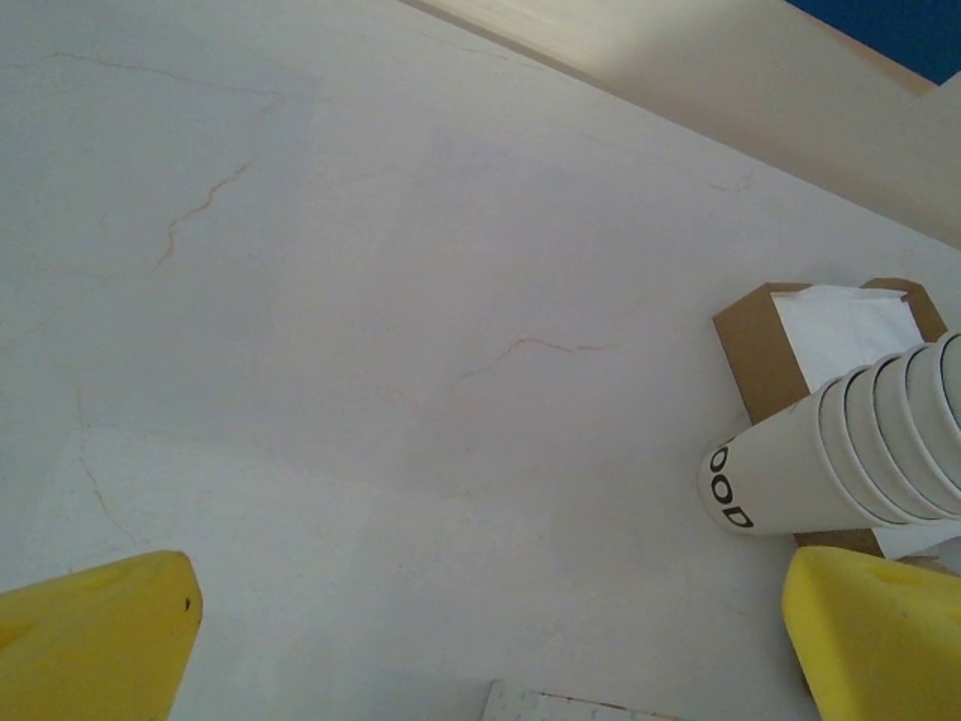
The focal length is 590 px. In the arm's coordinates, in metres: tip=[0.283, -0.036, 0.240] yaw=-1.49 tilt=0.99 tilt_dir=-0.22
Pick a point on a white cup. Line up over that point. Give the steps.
White cup: at (898, 431)
Going straight down, the gripper lands at: (300, 639)
Offset right in the image ≈ 0.245 m
Offset up in the image ≈ 0.085 m
Image right, in the arm's axes = (cos(yaw), sin(yaw)) = (cos(-1.49), sin(-1.49)) = (0.081, -0.997)
Image up, in the arm's axes = (-sin(yaw), cos(yaw)) = (0.997, 0.081)
Move = offset right × image right + offset up × image up = 0.245 × (0.081, -0.997) + 0.085 × (0.997, 0.081) = (0.105, -0.237) m
Goal = tip + move = (0.283, -0.036) + (0.105, -0.237) = (0.388, -0.273) m
Length of the move = √(0.105² + (-0.237)²) = 0.259 m
Lined up before moving (within 0.02 m)? 0.259 ≥ 0.02, so no
